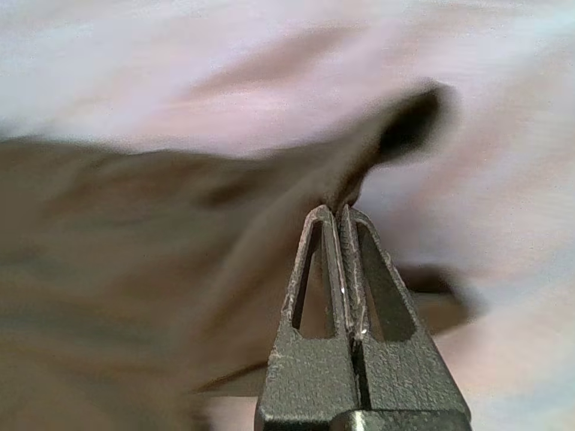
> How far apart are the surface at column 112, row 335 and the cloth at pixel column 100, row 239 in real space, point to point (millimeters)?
approx. 67 mm
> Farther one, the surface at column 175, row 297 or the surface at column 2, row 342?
the surface at column 2, row 342
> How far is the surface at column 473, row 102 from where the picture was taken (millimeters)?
approx. 158 mm
